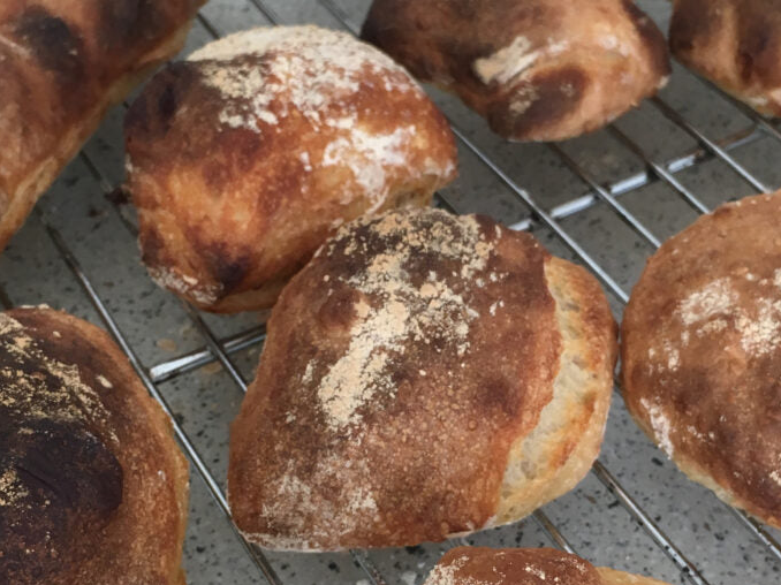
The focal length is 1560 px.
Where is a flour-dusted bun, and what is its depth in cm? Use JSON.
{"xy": [421, 386], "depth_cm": 36.1}
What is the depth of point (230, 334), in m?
0.44
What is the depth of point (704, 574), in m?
0.40
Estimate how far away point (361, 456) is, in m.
0.36
